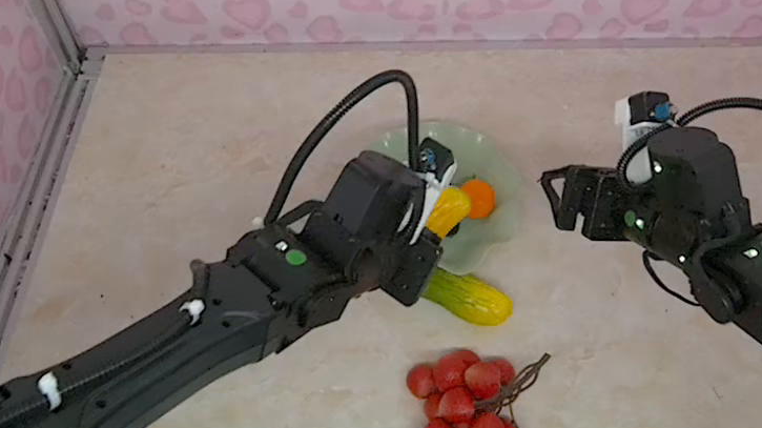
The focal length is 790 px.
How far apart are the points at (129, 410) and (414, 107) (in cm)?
32.6
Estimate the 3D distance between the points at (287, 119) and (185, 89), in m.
0.179
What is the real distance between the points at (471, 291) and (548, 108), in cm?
34.8
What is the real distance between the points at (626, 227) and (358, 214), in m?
0.274
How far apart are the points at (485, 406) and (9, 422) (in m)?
0.523
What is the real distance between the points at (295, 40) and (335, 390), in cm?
57.8
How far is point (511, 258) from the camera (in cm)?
98.7
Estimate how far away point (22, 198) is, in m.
1.118
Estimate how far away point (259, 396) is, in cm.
88.8
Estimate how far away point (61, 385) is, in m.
0.456
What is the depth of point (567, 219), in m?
0.770
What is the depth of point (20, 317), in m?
0.961
